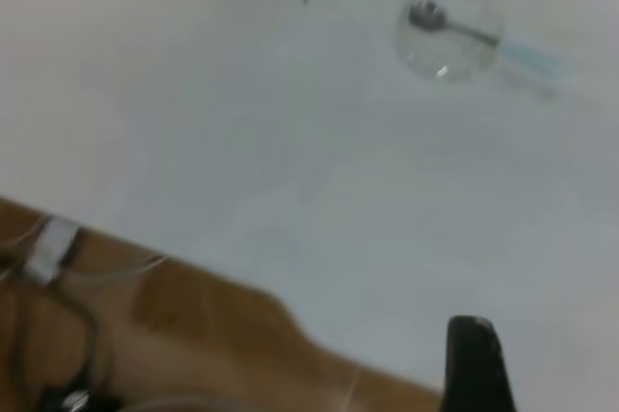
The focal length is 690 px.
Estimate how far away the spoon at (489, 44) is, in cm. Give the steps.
Actual size: about 13.1 cm
Edge pixels: (411, 7), (555, 75)
Apparent size = sqrt((555 - 411)^2 + (75 - 7)^2) = 159 px
Distance = focal length * actual size / apparent size = 690 * 13.1 / 159 = 56.8 cm
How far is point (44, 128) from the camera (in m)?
0.57
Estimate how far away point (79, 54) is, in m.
0.59
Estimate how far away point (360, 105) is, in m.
0.55
